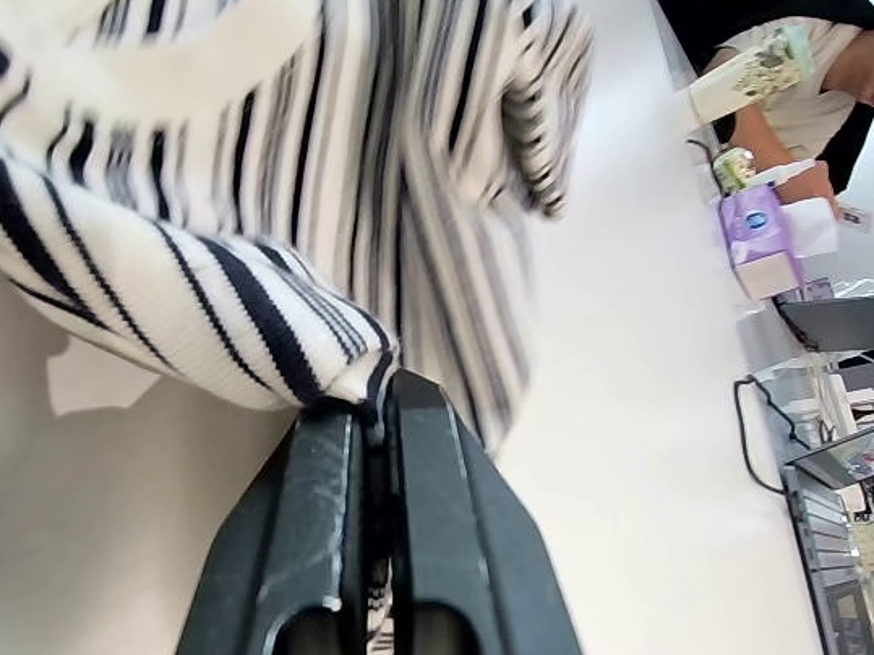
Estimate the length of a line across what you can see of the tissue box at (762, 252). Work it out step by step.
Actual size ≈ 15.2 cm
Opposite edges: (743, 192), (776, 293)
Size in the image = √((776 - 743)² + (293 - 192)²) = 106 px
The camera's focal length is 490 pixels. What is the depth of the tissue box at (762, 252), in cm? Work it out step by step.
Distance from the camera = focal length × actual size / size in the image = 490 × 15.2 / 106 = 70.3 cm
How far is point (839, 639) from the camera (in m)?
0.483
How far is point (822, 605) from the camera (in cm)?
47.9
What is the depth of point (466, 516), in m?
0.060
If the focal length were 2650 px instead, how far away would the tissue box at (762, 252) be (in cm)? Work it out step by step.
Distance from the camera = focal length × actual size / size in the image = 2650 × 15.2 / 106 = 380.0 cm
